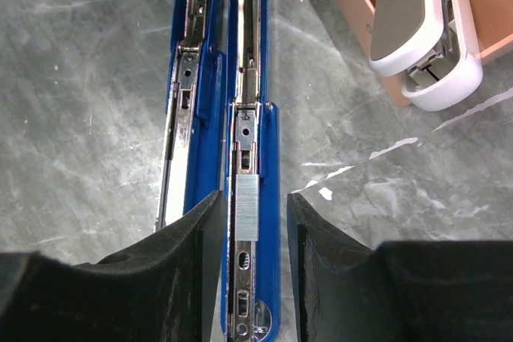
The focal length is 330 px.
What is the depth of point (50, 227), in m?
0.23
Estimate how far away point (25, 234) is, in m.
0.23
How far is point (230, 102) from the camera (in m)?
0.19
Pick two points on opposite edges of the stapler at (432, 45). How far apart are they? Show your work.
Physical span ≈ 4.3 cm
Edge pixels: (371, 45), (477, 45)
Span in the image = 477 - 371 = 106 px
